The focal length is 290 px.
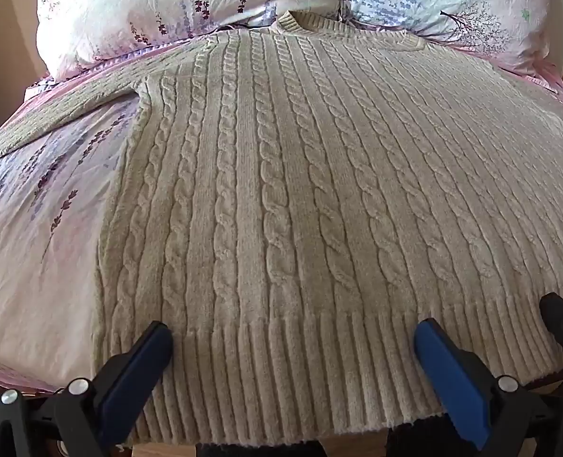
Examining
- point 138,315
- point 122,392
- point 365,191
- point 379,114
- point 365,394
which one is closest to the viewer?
point 122,392

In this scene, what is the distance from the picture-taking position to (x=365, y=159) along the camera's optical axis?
16.6 centimetres

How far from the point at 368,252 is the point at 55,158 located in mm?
272

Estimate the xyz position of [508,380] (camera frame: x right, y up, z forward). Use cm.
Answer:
(6.5, -4.3, 5.6)

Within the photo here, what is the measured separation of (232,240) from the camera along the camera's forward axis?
0.13 meters

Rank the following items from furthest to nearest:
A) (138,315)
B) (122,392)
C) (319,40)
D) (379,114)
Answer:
(319,40), (379,114), (138,315), (122,392)

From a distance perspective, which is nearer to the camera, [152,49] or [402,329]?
[402,329]

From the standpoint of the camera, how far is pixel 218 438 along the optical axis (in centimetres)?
8.4

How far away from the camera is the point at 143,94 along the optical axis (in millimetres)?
229

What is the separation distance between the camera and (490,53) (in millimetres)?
342

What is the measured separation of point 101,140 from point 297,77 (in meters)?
0.18

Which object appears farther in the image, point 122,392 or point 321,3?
point 321,3

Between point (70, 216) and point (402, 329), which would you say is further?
point (70, 216)

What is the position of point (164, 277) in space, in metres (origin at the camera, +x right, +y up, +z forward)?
(-0.053, -0.021, 0.123)

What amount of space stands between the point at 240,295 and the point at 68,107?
331 millimetres

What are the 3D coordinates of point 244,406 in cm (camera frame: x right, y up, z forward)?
(-1.4, -6.4, 9.1)

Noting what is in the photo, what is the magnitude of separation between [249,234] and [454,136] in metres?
0.17

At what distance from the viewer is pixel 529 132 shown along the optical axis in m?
0.21

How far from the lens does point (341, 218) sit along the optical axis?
5.42 inches

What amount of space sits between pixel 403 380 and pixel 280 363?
0.156ft

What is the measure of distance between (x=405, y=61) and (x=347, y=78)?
4.71 inches

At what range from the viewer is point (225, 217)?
0.459 feet

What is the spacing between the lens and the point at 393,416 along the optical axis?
3.36 inches
